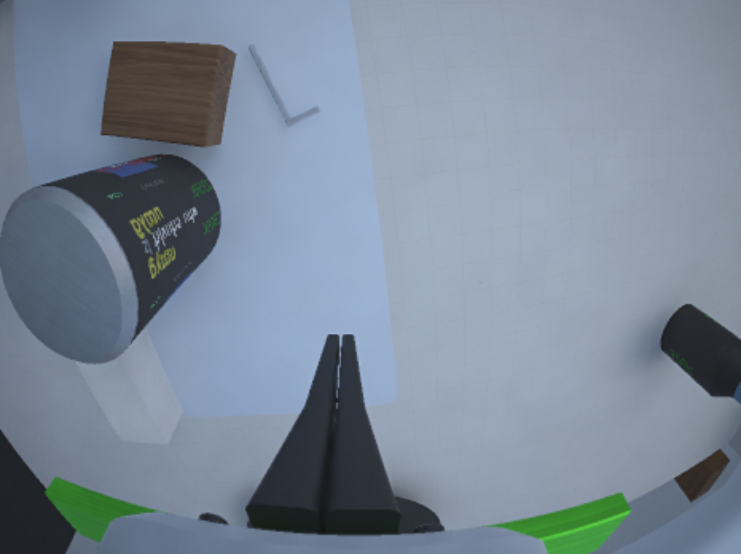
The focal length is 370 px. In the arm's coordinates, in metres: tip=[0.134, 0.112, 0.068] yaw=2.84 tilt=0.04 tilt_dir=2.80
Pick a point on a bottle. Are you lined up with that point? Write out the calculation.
Bottle: pixel (711, 355)
Spot straight below the gripper: (341, 252)
Gap right in the picture ≈ 0.297 m
Gap up in the picture ≈ -0.072 m
Picture right, in the arm's axes = (cos(yaw), sin(yaw)) = (cos(2.84), sin(2.84)) = (-0.955, 0.297)
Picture up, in the arm's axes = (-sin(yaw), cos(yaw)) = (-0.297, -0.955)
Move = gap right × picture right + gap up × picture up = 0.297 × (-0.955, 0.297) + (-0.072) × (-0.297, -0.955) = (-0.262, 0.157) m
Target = tip + move = (0.134, 0.112) + (-0.262, 0.157) = (-0.128, 0.269) m
Length of the move = √((-0.262)² + 0.157²) = 0.305 m
Lined up (within 0.02 m)? 0.305 ≥ 0.02, so no
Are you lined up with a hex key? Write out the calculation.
Hex key: pixel (276, 93)
Spot straight below the gripper: (341, 252)
Gap right in the picture ≈ -0.034 m
Gap up in the picture ≈ 0.093 m
Picture right, in the arm's axes = (cos(yaw), sin(yaw)) = (cos(2.84), sin(2.84)) = (-0.955, 0.297)
Picture up, in the arm's axes = (-sin(yaw), cos(yaw)) = (-0.297, -0.955)
Move = gap right × picture right + gap up × picture up = -0.034 × (-0.955, 0.297) + 0.093 × (-0.297, -0.955) = (0.005, -0.099) m
Target = tip + move = (0.134, 0.112) + (0.005, -0.099) = (0.139, 0.013) m
Length of the move = √(0.005² + (-0.099)²) = 0.099 m
Lined up (within 0.02 m)? 0.099 ≥ 0.02, so no
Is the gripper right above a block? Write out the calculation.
Block: pixel (168, 91)
Spot straight below the gripper: (341, 252)
Gap right in the picture ≈ -0.087 m
Gap up in the picture ≈ 0.097 m
Picture right, in the arm's axes = (cos(yaw), sin(yaw)) = (cos(2.84), sin(2.84)) = (-0.955, 0.297)
Picture up, in the arm's axes = (-sin(yaw), cos(yaw)) = (-0.297, -0.955)
Move = gap right × picture right + gap up × picture up = -0.087 × (-0.955, 0.297) + 0.097 × (-0.297, -0.955) = (0.054, -0.118) m
Target = tip + move = (0.134, 0.112) + (0.054, -0.118) = (0.188, -0.006) m
Length of the move = √(0.054² + (-0.118)²) = 0.130 m
Lined up (within 0.02 m)? 0.130 ≥ 0.02, so no
